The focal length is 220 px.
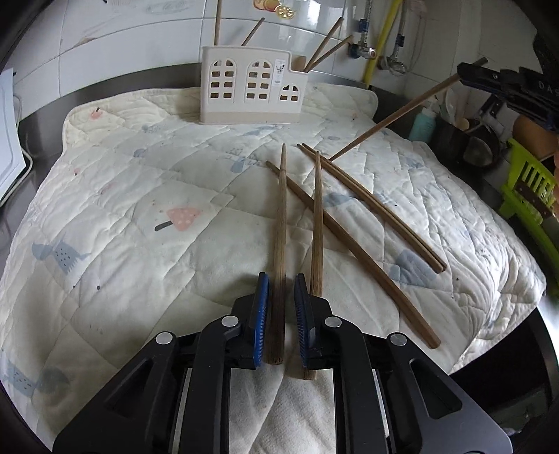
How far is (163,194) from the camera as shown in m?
0.17

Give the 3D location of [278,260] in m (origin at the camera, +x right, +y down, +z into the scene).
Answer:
(-0.002, 0.022, 0.138)

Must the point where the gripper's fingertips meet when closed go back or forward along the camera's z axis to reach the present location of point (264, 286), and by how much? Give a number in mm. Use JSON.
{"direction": "back", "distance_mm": 26}

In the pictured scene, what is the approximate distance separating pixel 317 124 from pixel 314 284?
371mm

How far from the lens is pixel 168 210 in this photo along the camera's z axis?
15.9 centimetres

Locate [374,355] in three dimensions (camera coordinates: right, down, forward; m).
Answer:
(0.032, 0.045, 0.061)

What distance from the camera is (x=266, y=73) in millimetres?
295

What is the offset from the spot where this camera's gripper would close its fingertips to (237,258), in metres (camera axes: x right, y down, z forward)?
(-0.029, -0.013, 0.006)

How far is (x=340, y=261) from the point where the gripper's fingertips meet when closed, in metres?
0.04

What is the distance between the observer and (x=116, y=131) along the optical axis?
28.5cm

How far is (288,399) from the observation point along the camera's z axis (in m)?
0.08

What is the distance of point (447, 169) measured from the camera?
0.38 metres

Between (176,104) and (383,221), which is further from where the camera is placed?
(176,104)

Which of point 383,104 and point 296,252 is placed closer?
point 296,252

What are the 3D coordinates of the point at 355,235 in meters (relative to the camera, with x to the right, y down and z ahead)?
(0.060, 0.008, 0.169)

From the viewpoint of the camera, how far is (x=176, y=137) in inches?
10.76

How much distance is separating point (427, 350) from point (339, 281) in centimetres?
8.0

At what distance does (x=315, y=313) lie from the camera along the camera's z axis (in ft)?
0.27

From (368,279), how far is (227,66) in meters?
0.35

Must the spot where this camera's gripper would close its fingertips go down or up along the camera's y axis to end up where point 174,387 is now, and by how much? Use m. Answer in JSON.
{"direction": "down", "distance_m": 0.017}

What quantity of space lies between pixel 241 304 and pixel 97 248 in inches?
4.90

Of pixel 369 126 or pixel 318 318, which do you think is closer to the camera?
pixel 318 318

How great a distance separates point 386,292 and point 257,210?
0.12m

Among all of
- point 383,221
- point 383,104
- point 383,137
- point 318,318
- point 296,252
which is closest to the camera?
point 318,318

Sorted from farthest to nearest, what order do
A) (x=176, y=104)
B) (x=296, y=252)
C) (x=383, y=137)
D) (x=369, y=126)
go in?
(x=369, y=126) > (x=383, y=137) > (x=176, y=104) > (x=296, y=252)

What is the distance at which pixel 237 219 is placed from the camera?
6.46 inches

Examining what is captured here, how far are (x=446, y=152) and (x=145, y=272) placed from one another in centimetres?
67.7
